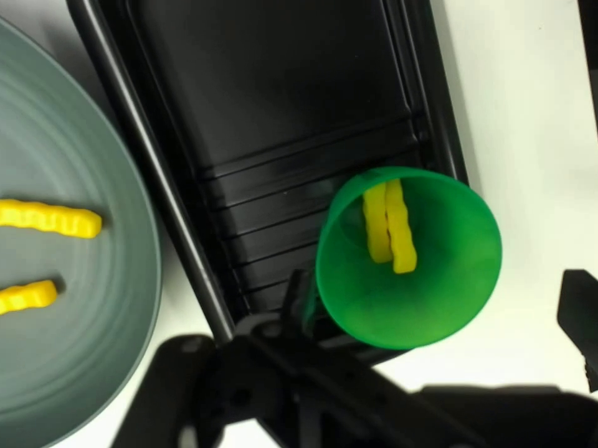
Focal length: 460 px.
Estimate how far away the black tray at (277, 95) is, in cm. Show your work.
Physical size ≈ 15.6 cm
Edges: (143, 172), (437, 42)
Apparent size = √((437 - 143)² + (172 - 42)²) = 321 px
Distance = focal length × physical size / apparent size = 460 × 15.6 / 321 = 22.4 cm
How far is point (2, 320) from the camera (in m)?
0.257
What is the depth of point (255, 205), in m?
0.258
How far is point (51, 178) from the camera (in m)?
0.241
